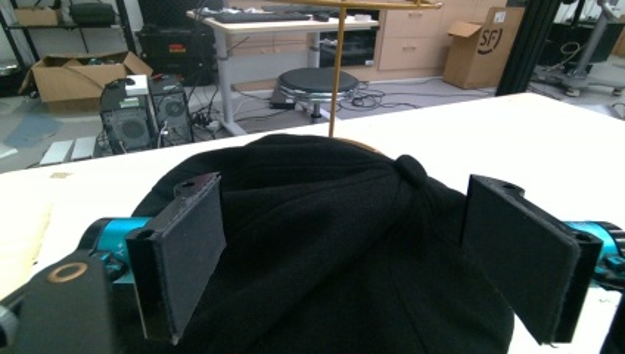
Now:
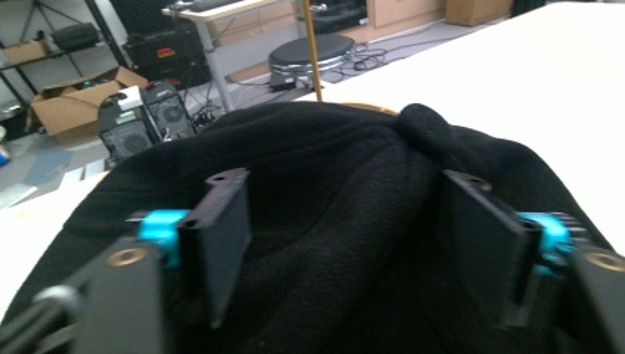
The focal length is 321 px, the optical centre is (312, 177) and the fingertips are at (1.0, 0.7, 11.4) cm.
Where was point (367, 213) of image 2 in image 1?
[344, 228]
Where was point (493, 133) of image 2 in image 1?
[449, 185]
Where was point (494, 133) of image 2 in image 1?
[450, 185]
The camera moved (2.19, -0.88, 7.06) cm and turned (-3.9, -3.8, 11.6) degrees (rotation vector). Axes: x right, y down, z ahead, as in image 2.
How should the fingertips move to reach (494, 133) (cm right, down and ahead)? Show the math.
In image 1: (450, 185)
Lens distortion: small, but there's too little parallax to triangulate reliably
Depth by eye ~ 28.0 cm
Right of the camera = (x - centre x) * depth / focal length = (494 - 312) * 28.0 / 321 = 15.9 cm
Down from the camera = (y - centre y) * depth / focal length = (133 - 177) * 28.0 / 321 = -3.8 cm
Offset = (right, down, depth) - fingertips = (15.9, -3.8, 28.0) - (1.0, 0.7, 11.4) = (14.9, -4.5, 16.6) cm
Between the fingers? no
